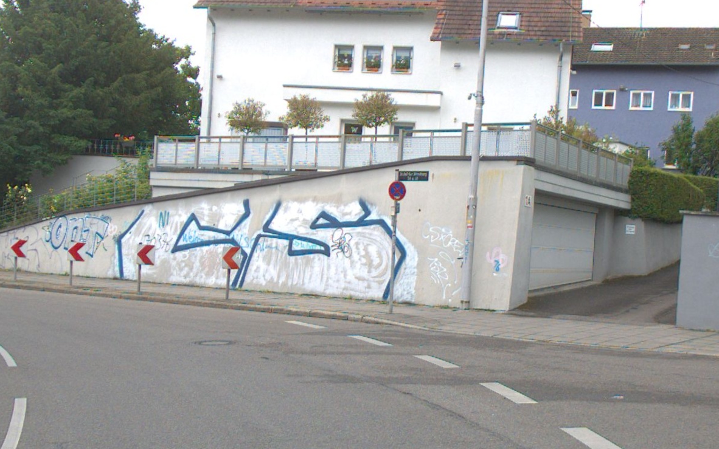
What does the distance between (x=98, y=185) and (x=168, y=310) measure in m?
12.6

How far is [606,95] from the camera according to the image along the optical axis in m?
54.1

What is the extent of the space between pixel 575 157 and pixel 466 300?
525 centimetres

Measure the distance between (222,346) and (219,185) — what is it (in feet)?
47.3

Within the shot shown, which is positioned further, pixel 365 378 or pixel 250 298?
pixel 250 298

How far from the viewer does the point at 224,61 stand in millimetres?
35735

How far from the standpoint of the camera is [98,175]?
121 ft

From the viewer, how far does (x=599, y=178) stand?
2754 centimetres

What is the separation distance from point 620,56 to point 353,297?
33.9m

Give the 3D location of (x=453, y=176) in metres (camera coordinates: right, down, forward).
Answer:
(2.27, -1.10, 23.83)

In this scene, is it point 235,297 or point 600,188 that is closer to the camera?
point 235,297

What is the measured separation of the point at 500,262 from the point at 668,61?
3408cm

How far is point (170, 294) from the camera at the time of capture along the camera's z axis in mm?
26013

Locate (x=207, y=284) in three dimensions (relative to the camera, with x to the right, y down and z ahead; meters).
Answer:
(-4.44, 1.67, 28.50)

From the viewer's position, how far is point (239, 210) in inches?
1105

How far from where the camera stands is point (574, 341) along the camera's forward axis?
17314 mm

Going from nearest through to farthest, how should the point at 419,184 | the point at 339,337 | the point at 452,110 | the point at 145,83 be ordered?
the point at 339,337 < the point at 419,184 < the point at 452,110 < the point at 145,83

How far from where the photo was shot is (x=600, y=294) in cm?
2554

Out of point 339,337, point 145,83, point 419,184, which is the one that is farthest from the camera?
point 145,83

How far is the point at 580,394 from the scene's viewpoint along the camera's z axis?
10712 millimetres

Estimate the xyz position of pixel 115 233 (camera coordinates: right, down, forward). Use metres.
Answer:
(-7.84, 0.27, 31.48)

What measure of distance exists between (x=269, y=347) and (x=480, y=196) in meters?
8.64
